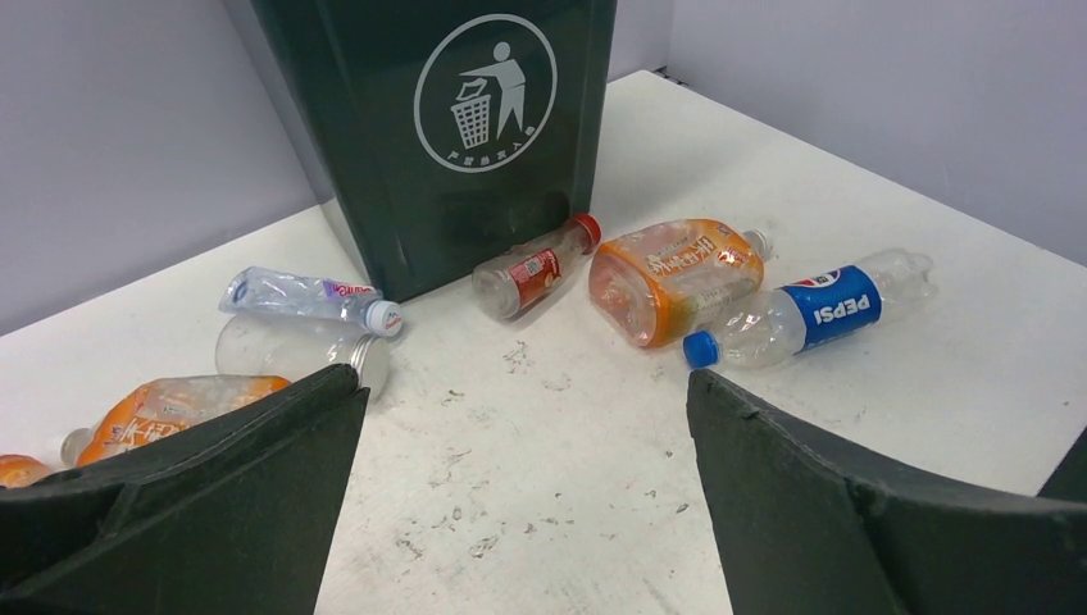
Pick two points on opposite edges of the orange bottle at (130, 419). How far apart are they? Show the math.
Physical size ~ 14.1 cm
Opposite edges: (63, 445), (245, 375)
Apparent size = sqrt((245 - 63)**2 + (445 - 375)**2) = 195 px
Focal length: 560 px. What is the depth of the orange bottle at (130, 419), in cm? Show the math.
Depth = focal length * physical size / apparent size = 560 * 14.1 / 195 = 40.5 cm
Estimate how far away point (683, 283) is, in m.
0.49
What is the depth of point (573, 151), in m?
0.54
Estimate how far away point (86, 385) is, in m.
0.50
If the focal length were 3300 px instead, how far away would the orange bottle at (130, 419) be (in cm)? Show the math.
Depth = focal length * physical size / apparent size = 3300 * 14.1 / 195 = 238.6 cm
